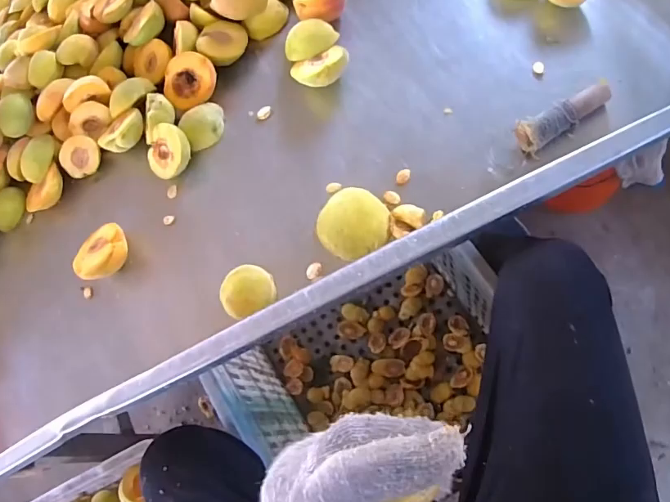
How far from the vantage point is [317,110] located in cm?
52.3

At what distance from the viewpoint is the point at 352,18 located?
0.554 metres

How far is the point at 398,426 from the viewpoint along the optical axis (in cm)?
21.2

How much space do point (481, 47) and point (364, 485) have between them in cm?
46.9

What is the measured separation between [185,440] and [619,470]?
395 mm

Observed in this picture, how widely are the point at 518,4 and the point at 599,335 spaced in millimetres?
387

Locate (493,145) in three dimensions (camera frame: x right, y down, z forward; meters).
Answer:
(0.150, -0.103, 0.457)

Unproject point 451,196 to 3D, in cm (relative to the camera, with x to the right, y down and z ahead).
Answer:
(10.6, -5.0, 45.2)

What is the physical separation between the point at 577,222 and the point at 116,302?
73.9 cm

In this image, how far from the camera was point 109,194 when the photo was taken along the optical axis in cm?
56.9

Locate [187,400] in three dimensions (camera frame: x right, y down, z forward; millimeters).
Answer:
(-280, 277, 889)

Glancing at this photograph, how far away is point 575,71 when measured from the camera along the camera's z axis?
46.1cm

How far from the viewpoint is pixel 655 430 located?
0.661 meters

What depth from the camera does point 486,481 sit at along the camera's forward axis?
37.0 centimetres

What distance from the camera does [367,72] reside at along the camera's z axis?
1.700 feet

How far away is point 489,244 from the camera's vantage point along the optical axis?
1.809 ft
